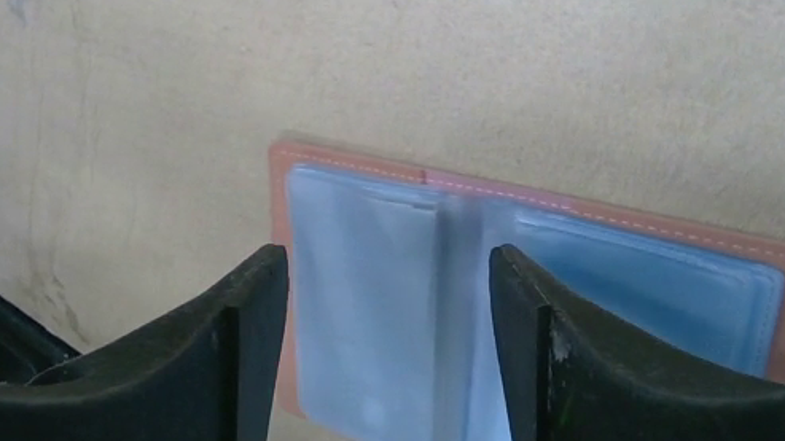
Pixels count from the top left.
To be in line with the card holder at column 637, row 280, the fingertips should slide 60 mm right.
